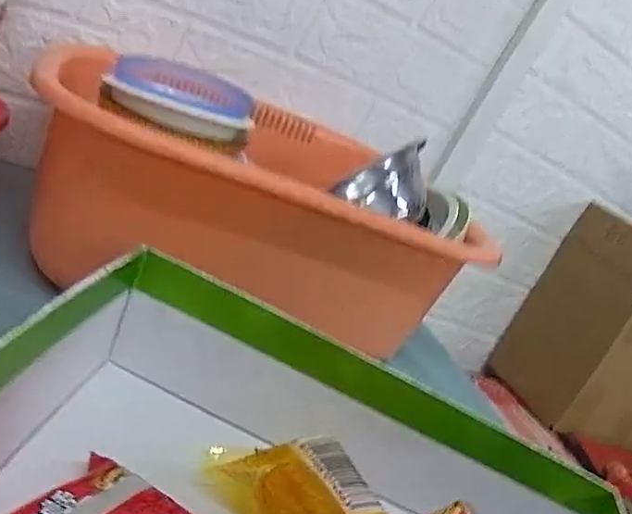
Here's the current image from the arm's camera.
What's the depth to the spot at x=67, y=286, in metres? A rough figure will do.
0.39 m
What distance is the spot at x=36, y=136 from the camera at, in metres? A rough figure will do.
0.55 m
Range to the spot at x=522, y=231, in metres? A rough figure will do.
0.78 m
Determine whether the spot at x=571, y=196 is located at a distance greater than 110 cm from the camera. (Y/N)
N
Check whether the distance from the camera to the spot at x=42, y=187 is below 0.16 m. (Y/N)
N
